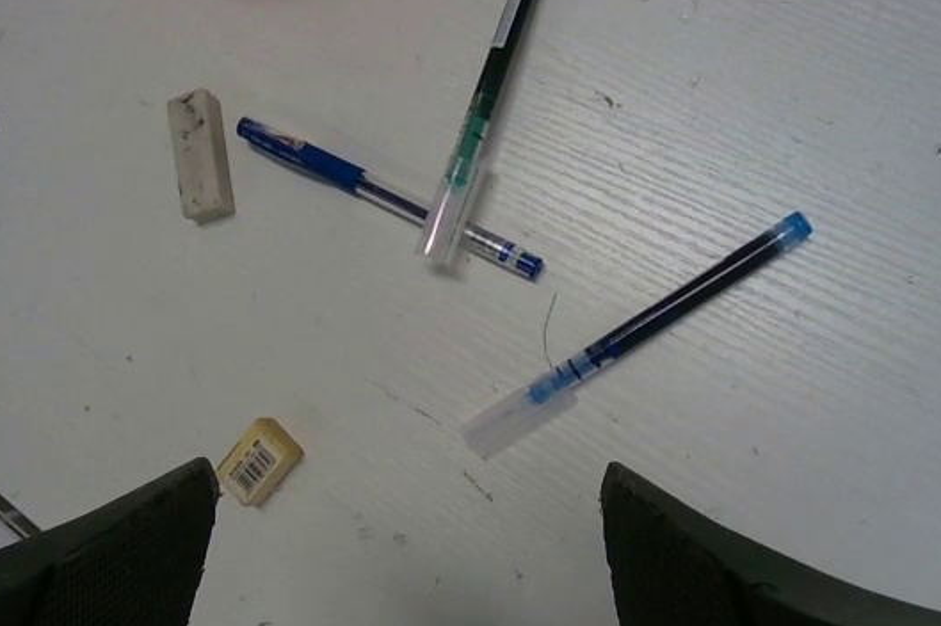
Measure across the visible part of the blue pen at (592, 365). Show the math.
Real size ≈ 14.1 cm
Endpoints: (469, 445), (809, 227)
Size in the image = √((809 − 469)² + (445 − 227)²) = 404 px
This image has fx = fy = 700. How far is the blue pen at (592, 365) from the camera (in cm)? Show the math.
Depth = focal length × real size ÷ size in the image = 700 × 14.1 ÷ 404 = 24.4 cm
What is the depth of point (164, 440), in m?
0.32
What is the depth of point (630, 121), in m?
0.26
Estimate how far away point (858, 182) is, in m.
0.23
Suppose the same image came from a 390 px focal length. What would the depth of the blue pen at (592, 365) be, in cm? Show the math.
Depth = focal length × real size ÷ size in the image = 390 × 14.1 ÷ 404 = 13.6 cm
